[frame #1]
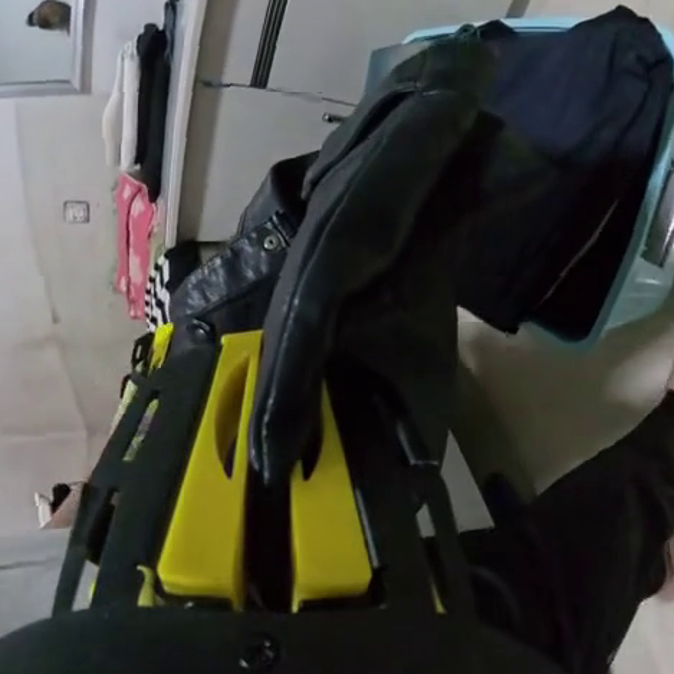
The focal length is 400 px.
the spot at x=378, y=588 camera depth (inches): 2.4
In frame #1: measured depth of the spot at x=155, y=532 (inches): 2.4
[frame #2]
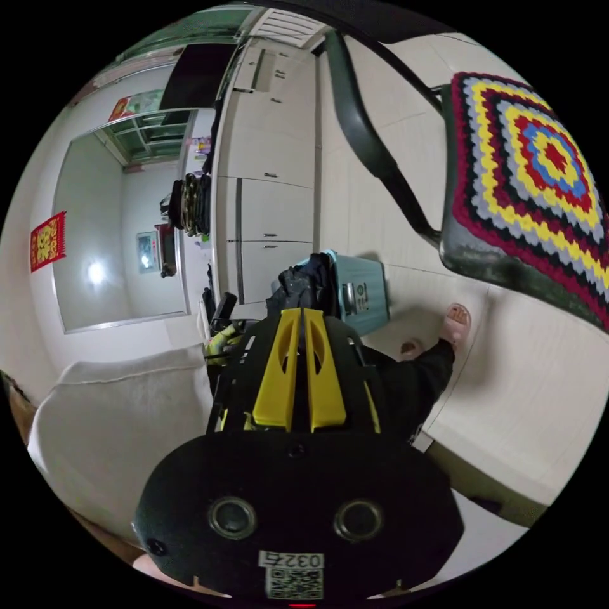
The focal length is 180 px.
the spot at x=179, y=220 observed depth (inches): 31.7
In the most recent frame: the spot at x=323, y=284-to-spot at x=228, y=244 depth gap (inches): 10.9
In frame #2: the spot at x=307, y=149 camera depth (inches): 35.4
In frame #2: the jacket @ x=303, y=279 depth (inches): 25.4
